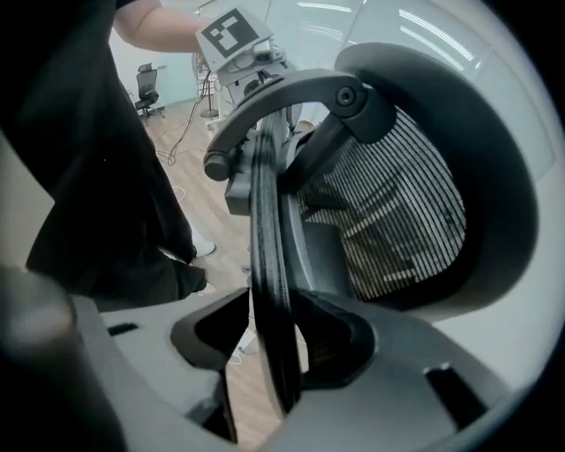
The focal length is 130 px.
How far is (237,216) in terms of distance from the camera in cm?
128.5

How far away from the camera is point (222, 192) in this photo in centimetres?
137.4

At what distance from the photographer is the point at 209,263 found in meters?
1.009

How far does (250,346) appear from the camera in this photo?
801 mm

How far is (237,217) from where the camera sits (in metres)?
1.283

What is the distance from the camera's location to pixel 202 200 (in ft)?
4.163

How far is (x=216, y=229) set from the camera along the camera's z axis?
46.03 inches

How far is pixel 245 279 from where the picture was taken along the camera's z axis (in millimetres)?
1034

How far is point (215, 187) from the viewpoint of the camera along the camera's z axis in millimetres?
1385
